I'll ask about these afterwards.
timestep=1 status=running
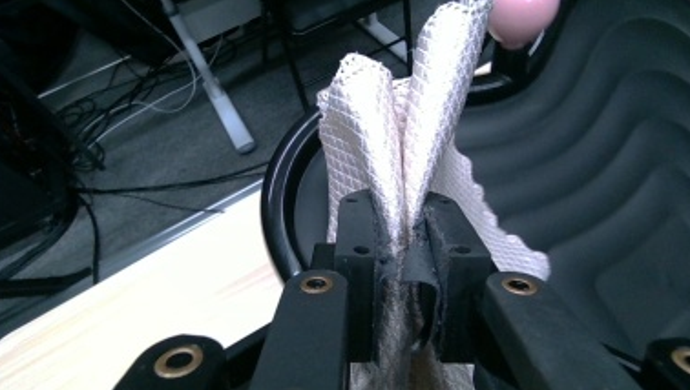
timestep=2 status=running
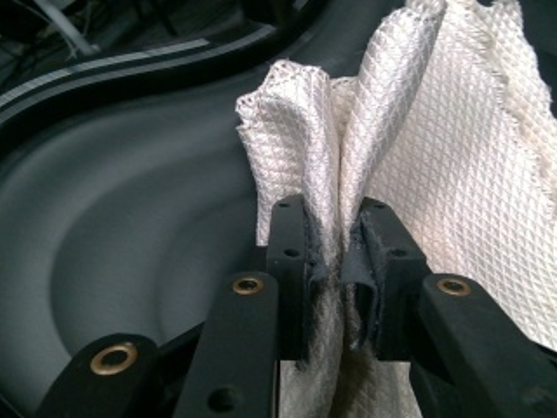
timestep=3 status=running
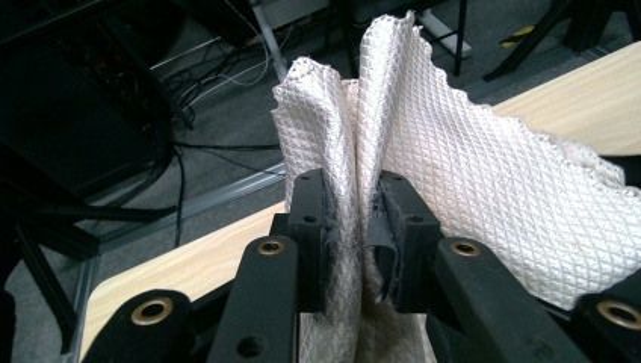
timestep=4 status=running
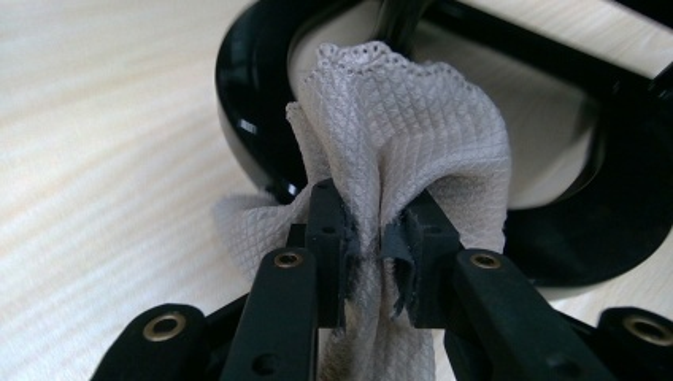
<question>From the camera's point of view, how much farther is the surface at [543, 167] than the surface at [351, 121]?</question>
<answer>About 0.3 ft</answer>
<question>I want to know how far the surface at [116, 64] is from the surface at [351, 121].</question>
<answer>About 0.5 ft</answer>
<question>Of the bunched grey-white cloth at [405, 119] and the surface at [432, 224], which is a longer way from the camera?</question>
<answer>The bunched grey-white cloth at [405, 119]</answer>
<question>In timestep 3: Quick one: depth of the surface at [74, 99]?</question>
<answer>About 3.7 ft</answer>
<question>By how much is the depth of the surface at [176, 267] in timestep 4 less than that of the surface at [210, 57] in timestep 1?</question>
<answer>5.6 ft</answer>
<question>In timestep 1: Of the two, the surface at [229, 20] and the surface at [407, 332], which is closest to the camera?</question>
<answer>The surface at [407, 332]</answer>
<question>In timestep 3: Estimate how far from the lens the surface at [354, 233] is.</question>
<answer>About 0.3 ft</answer>
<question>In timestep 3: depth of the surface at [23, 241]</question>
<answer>About 3.3 ft</answer>
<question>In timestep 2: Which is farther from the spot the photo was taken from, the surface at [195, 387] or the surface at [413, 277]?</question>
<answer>The surface at [413, 277]</answer>
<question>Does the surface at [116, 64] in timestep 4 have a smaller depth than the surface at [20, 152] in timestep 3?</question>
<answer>Yes</answer>
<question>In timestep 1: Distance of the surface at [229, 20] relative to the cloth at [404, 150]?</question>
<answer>About 5.3 ft</answer>
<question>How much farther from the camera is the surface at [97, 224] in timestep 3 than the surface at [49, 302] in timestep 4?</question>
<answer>4.1 ft</answer>
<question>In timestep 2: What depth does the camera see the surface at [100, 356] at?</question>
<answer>About 0.2 ft</answer>
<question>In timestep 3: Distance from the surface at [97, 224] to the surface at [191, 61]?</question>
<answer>About 3.5 ft</answer>
